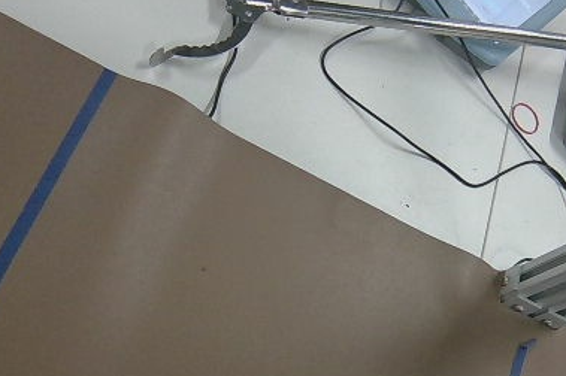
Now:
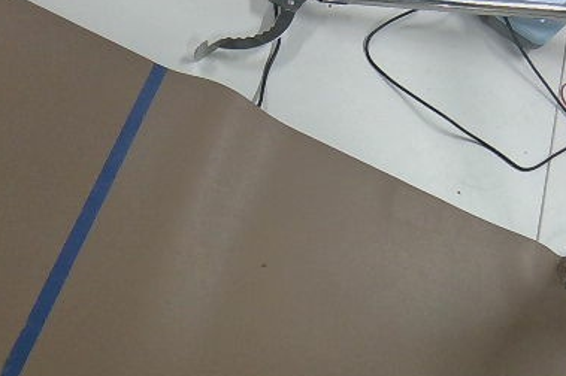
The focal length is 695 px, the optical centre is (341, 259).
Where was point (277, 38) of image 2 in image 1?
[233, 47]
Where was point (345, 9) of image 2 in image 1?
[303, 23]
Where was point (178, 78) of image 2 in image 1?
[127, 84]
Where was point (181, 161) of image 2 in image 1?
[126, 165]
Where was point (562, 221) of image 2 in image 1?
[507, 237]
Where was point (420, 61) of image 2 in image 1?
[375, 77]
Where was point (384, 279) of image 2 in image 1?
[323, 287]
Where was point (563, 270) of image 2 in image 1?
[499, 284]
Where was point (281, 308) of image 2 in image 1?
[219, 311]
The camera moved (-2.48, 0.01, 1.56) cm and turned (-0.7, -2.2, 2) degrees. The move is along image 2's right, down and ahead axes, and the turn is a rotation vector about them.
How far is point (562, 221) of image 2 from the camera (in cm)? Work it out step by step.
In image 1: (507, 237)
Lens distortion: small
Without the rotation = (507, 237) rotated by (0.7, 2.2, -2) degrees = (535, 222)
Disparity in x = 535 - 562 = -27 px
Pixels from centre = 535 - 341 = 194 px
Depth = (focal length * move right - pixels from centre * move ahead) / disparity = (695 * (-2.48) - 194 * 1.56) / (-27) = (-1723.6 - 302.64) / (-27) = -2026.24 / (-27) = 75.0 cm
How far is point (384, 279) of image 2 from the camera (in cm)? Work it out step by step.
In image 1: (323, 287)
Lens distortion: small
Without the rotation = (323, 287) rotated by (0.7, 2.2, -2) degrees = (351, 279)
Disparity in x = 351 - 384 = -33 px
Pixels from centre = 351 - 341 = 10 px
Depth = (focal length * move right - pixels from centre * move ahead) / disparity = (695 * (-2.48) - 10 * 1.56) / (-33) = (-1723.6 - 15.6) / (-33) = -1739.2 / (-33) = 52.7 cm
